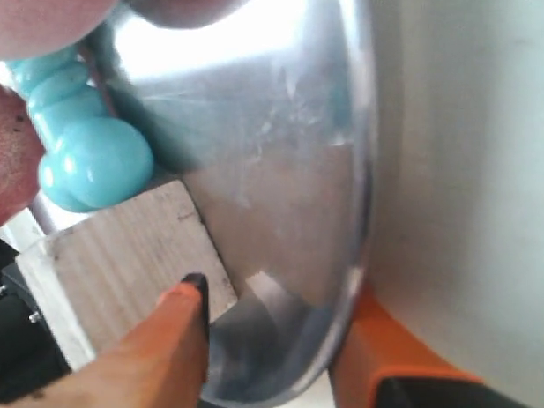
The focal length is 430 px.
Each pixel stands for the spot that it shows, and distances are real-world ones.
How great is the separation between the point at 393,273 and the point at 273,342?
51 mm

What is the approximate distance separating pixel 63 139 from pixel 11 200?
0.276 ft

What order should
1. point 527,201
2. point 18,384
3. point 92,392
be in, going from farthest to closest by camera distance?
point 18,384
point 527,201
point 92,392

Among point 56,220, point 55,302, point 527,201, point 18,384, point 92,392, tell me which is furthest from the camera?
point 18,384

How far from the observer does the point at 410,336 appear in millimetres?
86

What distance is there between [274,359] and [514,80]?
0.107 m

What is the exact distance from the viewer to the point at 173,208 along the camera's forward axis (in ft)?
0.484

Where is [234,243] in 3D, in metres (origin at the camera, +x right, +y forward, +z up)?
(-0.013, 0.145, -0.013)

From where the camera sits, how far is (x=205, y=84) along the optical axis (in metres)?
0.123

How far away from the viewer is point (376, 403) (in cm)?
7.5

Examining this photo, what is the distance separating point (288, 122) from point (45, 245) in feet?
0.251

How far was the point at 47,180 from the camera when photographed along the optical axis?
16.1 cm

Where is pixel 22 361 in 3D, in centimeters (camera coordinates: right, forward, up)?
(-19.7, 35.0, -12.4)

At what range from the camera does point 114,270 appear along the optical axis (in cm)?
13.2

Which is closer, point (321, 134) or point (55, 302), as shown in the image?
point (321, 134)

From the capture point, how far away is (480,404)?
0.063 metres

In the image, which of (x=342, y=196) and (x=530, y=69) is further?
(x=342, y=196)

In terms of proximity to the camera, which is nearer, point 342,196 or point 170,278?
point 342,196

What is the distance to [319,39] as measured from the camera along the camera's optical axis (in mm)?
90

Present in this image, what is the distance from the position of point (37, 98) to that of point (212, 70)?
0.243ft

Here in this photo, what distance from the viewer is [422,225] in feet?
0.340

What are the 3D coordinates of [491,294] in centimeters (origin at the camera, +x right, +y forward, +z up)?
(4.9, 9.9, -2.0)
